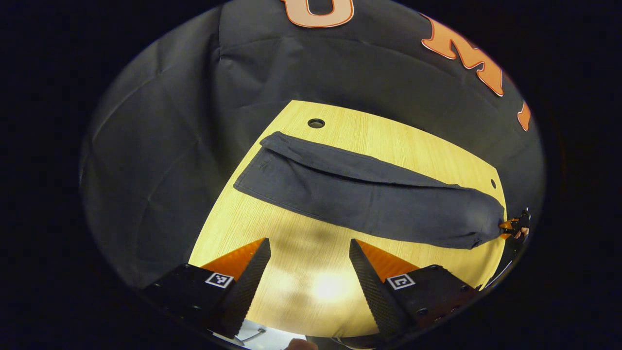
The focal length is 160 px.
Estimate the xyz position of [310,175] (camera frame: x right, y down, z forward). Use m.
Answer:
(-0.001, -0.005, 0.294)

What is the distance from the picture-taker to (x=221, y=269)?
7.3cm

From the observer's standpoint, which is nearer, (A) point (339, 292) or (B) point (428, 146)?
(A) point (339, 292)

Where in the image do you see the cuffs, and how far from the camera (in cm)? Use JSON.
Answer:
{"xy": [263, 163], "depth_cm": 30.8}

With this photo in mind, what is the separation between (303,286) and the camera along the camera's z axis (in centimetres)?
17.8

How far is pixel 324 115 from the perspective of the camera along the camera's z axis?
418mm

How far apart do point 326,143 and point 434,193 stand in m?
0.286

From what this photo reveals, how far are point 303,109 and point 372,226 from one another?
16.15 inches

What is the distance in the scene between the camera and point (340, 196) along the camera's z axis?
269mm

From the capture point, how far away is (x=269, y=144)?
0.322m

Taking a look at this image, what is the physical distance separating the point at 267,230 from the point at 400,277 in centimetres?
21.1

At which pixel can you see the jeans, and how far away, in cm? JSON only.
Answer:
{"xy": [369, 200], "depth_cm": 26.3}

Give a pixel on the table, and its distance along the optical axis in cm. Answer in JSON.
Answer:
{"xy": [291, 243], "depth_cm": 22.0}

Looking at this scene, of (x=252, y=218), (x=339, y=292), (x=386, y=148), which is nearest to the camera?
(x=339, y=292)

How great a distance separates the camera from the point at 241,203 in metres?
0.257

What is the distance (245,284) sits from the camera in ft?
0.221

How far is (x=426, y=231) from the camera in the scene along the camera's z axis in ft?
0.722

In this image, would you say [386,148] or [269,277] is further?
[386,148]

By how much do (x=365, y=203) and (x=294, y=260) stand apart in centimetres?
16.0

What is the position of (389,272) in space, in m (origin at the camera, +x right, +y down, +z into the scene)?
(0.051, 0.071, 0.074)
